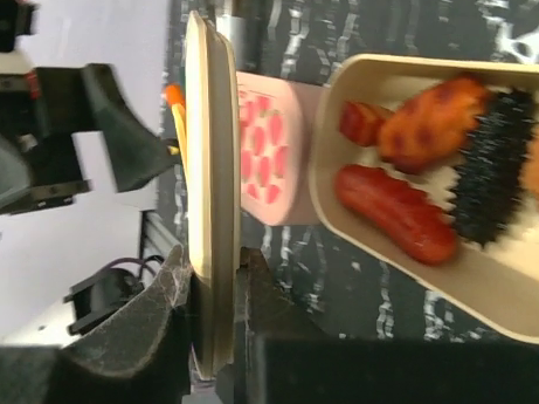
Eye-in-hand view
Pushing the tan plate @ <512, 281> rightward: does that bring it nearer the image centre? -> no
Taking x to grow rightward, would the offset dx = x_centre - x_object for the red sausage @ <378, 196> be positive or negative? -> negative
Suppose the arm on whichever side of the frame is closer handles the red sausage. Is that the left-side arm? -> no
